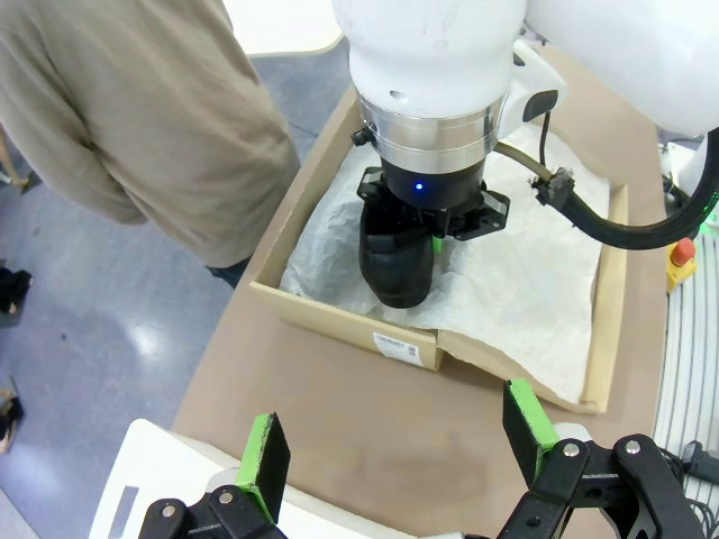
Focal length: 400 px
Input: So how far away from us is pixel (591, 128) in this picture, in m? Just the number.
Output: 0.606
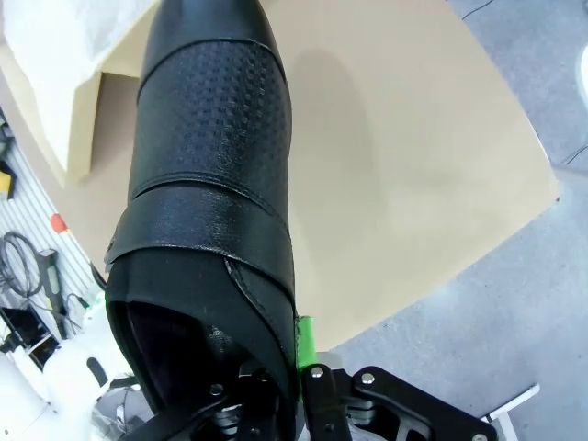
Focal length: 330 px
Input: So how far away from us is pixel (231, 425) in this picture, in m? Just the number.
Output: 0.091
